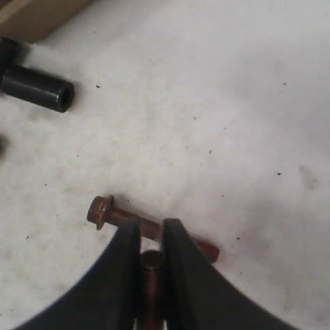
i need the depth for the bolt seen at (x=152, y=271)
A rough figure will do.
0.09 meters
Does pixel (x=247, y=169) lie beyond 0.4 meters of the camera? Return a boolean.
False
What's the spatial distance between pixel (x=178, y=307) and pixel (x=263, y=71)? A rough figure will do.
0.13 meters
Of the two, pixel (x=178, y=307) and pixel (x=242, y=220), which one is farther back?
Pixel (x=242, y=220)
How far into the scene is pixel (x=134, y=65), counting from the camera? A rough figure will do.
0.18 meters
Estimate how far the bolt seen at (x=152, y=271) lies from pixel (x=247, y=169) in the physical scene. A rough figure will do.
0.11 meters
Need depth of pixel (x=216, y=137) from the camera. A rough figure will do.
0.18 meters
